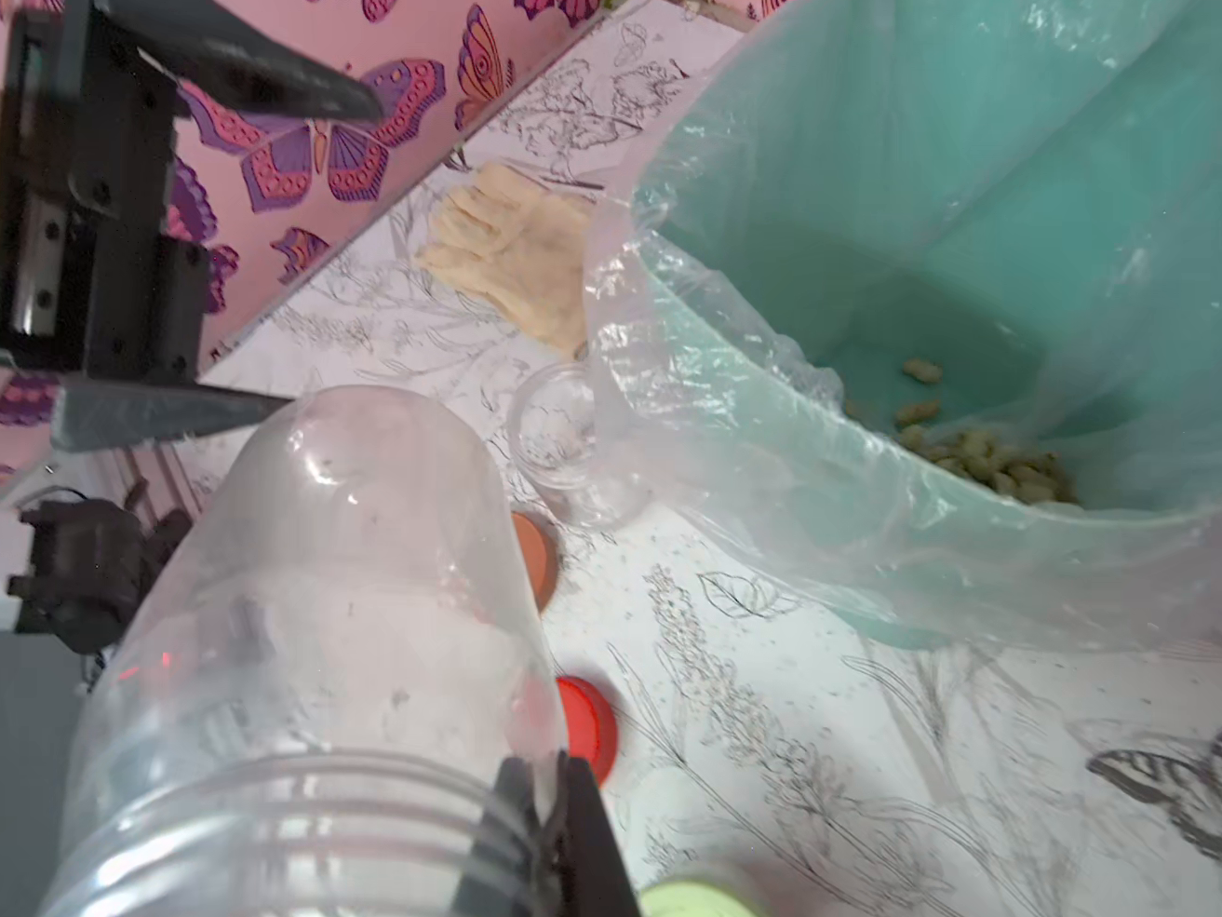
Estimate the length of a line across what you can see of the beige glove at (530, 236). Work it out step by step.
True size ≈ 12.3 cm
Opposite edges: (493, 303), (555, 192)
Size in the image = √((555 − 493)² + (303 − 192)²) = 127 px
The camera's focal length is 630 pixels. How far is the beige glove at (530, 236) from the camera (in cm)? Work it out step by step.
Distance = focal length × true size / size in the image = 630 × 12.3 / 127 = 61.0 cm
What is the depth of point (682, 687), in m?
0.407
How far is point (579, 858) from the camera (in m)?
0.073
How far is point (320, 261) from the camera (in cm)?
72.2
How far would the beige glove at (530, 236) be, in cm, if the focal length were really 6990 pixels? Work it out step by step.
Distance = focal length × true size / size in the image = 6990 × 12.3 / 127 = 677.0 cm
